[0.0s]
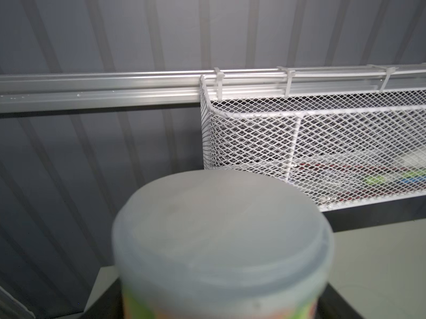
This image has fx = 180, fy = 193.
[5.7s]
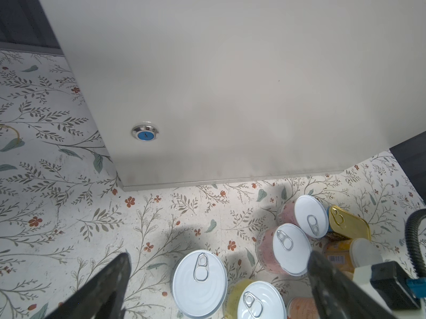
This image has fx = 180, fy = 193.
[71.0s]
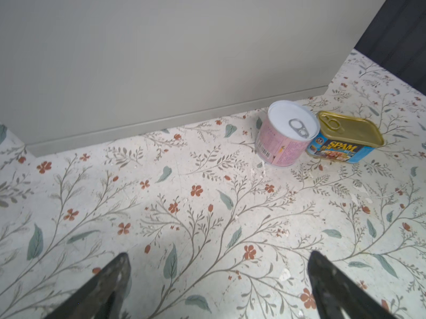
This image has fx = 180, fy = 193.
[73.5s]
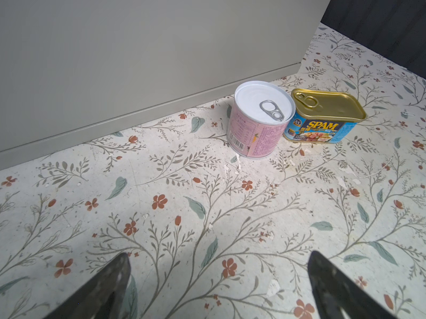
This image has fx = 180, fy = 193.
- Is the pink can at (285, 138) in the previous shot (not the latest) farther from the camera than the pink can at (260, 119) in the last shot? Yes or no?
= yes
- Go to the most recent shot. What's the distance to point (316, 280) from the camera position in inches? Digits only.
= 3.3
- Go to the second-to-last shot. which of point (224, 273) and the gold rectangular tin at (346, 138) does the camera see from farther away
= gold rectangular tin at (346, 138)
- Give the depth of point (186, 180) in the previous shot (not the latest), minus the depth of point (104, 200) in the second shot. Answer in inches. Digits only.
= -2.3
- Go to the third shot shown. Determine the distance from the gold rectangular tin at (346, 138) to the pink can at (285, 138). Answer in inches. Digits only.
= 4.0
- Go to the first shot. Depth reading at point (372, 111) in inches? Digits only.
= 5.3
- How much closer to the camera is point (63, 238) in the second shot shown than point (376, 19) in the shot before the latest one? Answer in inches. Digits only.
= 11.0
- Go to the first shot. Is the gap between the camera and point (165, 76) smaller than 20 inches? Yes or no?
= yes
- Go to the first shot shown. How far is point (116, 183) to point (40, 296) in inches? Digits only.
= 13.4
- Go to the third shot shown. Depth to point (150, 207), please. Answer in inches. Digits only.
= 8.8
